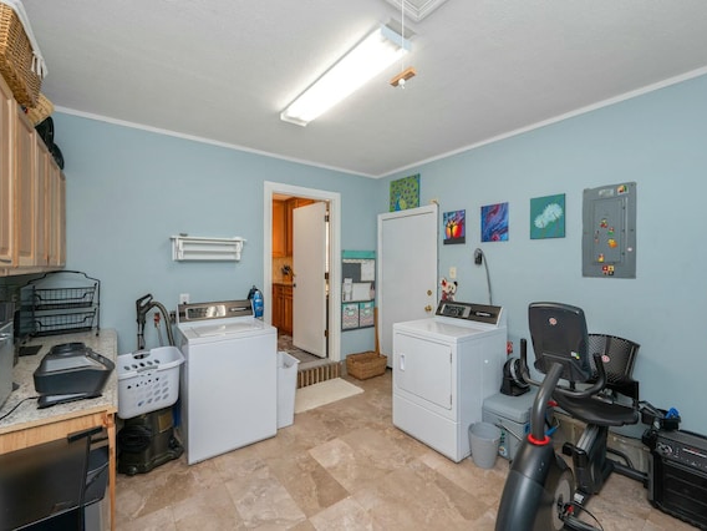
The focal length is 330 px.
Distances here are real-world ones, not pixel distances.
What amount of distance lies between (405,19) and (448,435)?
2.52m

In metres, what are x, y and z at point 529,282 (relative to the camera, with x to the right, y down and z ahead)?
(1.50, 0.14, 2.71)

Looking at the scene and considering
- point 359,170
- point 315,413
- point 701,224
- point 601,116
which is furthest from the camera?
point 359,170

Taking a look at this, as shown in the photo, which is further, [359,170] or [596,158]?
[359,170]

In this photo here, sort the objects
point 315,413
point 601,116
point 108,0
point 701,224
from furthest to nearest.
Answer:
point 315,413 > point 601,116 > point 701,224 > point 108,0

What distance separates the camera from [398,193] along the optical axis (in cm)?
400

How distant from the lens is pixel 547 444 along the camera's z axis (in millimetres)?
1304

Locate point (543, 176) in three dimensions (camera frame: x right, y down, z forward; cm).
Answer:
(157, -73, 263)

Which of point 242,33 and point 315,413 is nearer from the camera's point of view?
point 242,33

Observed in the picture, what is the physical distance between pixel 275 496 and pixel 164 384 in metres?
1.01

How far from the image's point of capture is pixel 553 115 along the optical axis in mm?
2498

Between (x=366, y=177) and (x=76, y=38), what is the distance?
296cm

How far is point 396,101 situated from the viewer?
90.8 inches

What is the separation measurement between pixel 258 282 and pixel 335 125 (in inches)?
67.2

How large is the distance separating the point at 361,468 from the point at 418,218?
8.32 ft

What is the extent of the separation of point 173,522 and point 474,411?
1.96 meters

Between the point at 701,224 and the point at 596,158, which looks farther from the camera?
the point at 596,158

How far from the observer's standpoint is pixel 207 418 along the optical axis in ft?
7.65

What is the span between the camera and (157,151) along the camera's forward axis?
9.48 ft

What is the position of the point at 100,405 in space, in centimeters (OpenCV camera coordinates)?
(-101, 56, 134)

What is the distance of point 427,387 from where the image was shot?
2.44 metres

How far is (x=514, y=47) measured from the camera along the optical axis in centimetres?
170

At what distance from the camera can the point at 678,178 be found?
1.97 metres
